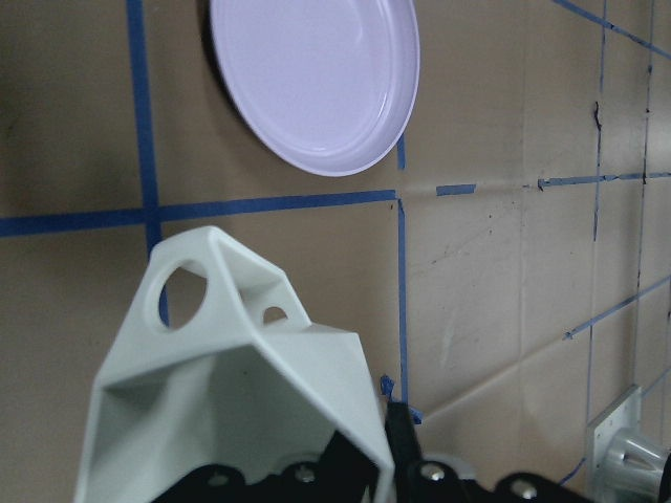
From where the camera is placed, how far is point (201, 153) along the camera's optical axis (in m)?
0.320

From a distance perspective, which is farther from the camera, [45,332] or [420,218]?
[420,218]

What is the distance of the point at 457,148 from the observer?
0.516m

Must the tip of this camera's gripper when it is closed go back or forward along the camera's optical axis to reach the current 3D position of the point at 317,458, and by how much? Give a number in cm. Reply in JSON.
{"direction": "back", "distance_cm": 3.9}

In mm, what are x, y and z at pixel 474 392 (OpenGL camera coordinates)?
(163, -172, -588)

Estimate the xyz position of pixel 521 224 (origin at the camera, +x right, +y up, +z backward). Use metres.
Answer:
(0.235, 0.034, -0.627)

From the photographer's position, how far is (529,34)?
1.963 feet

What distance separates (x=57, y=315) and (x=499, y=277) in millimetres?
486

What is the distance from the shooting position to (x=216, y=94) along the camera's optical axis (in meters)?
0.323

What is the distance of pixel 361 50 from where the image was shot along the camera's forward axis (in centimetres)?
40.3

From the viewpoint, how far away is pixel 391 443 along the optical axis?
13.1cm

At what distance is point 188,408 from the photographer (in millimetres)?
172

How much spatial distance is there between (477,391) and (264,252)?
36.3cm

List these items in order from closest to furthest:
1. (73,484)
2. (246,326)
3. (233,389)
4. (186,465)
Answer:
(246,326)
(186,465)
(233,389)
(73,484)

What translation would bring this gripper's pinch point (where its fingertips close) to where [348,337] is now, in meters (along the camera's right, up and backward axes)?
(-0.009, 0.025, -0.026)

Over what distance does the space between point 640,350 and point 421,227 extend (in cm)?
83.1

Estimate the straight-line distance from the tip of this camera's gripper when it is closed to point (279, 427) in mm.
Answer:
47

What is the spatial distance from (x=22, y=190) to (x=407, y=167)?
0.316 meters

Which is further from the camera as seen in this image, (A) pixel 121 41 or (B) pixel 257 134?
(B) pixel 257 134

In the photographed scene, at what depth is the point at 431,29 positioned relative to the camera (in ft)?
1.540

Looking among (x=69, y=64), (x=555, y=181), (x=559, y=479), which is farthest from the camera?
(x=559, y=479)

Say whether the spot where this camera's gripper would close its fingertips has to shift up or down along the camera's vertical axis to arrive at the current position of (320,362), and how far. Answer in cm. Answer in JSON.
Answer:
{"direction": "up", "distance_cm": 2.4}

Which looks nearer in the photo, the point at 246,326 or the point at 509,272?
the point at 246,326

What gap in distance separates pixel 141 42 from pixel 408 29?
0.230 m

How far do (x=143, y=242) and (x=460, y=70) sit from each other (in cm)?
37.2

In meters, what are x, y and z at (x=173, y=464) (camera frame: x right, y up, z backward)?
(-0.055, -0.070, -0.159)

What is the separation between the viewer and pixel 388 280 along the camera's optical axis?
0.460 metres
